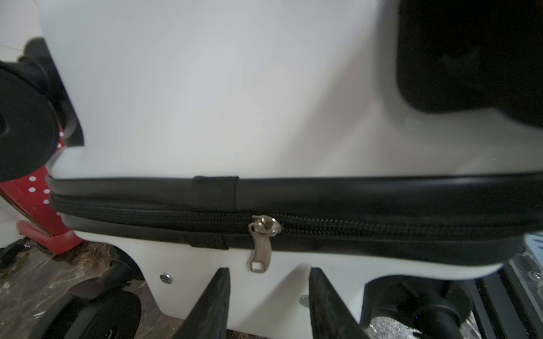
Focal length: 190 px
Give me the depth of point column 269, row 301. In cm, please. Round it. Its depth is about 12 cm.
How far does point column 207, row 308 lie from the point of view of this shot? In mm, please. 67 mm.
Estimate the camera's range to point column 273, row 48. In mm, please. About 69 mm from the camera.
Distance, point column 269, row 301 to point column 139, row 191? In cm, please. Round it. About 10 cm, straight-line.
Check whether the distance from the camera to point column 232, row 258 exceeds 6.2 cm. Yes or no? yes
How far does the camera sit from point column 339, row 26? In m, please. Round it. It's roughly 0.06 m from the lens.
